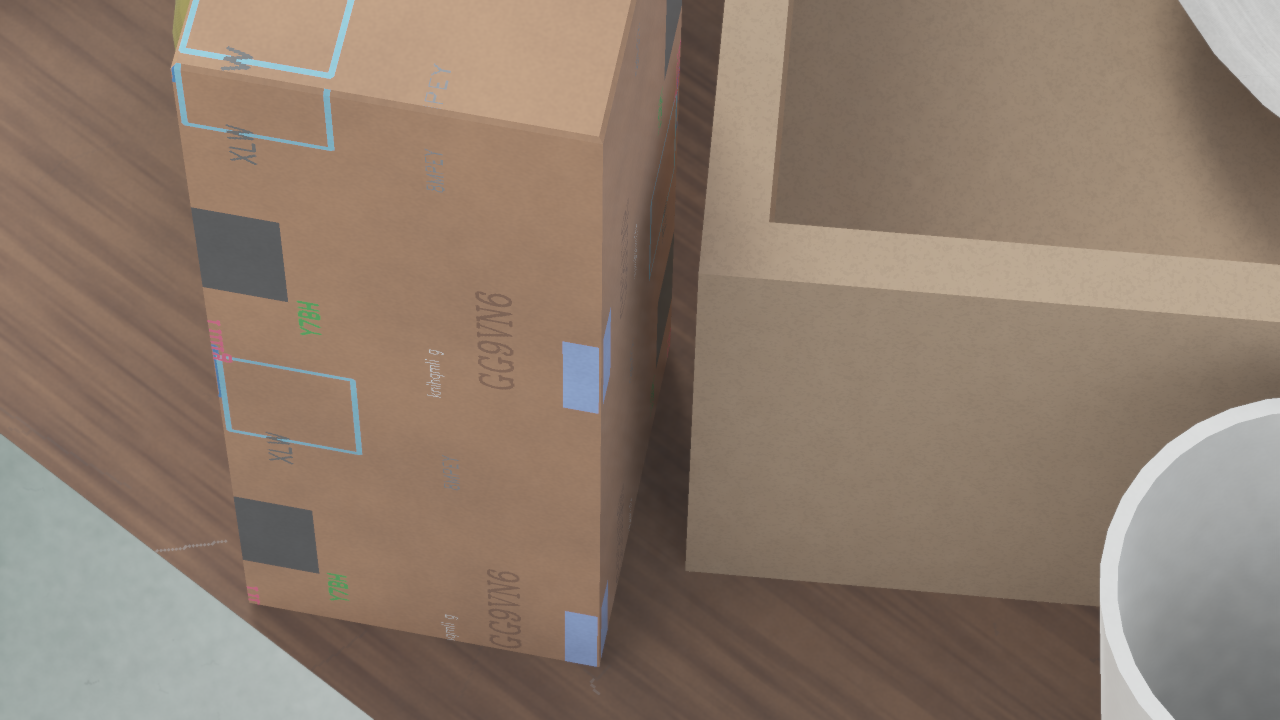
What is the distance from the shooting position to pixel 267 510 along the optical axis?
2.886 feet

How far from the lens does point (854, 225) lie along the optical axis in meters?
0.96

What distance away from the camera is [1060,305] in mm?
816

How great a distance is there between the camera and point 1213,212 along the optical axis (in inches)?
37.79

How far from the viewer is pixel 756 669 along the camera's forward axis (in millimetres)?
914

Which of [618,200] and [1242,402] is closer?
[618,200]

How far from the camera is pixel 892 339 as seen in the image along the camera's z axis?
2.731ft

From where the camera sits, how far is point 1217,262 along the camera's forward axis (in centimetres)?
82.0

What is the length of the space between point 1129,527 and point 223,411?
166 millimetres

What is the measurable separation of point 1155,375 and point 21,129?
0.26 m

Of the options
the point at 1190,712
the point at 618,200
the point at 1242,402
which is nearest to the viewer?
the point at 618,200

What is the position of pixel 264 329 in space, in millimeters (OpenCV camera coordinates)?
(-65, -5, 815)

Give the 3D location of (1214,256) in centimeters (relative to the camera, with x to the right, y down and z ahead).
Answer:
(11.7, -2.1, 95.5)

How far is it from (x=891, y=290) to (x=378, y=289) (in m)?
0.09

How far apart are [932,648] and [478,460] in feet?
0.39

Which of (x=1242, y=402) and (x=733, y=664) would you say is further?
(x=733, y=664)

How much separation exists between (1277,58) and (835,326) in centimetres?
16.5

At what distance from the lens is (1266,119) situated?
0.97m

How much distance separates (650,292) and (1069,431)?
0.08 metres

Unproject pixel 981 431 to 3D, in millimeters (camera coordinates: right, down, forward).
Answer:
(63, 13, 860)

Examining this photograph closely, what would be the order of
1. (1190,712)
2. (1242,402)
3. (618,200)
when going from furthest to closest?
(1190,712)
(1242,402)
(618,200)

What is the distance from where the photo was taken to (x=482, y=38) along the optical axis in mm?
746
